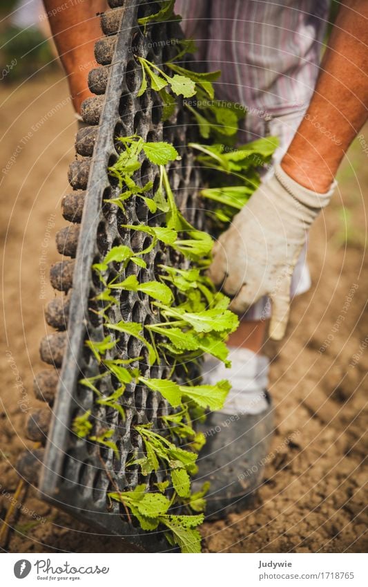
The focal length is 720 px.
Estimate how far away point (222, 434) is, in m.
0.91
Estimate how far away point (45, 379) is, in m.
0.67
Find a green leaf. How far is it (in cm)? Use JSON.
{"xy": [207, 319], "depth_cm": 73.8}
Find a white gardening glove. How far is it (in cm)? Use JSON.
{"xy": [266, 246], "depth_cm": 81.5}
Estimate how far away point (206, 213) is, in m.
0.86
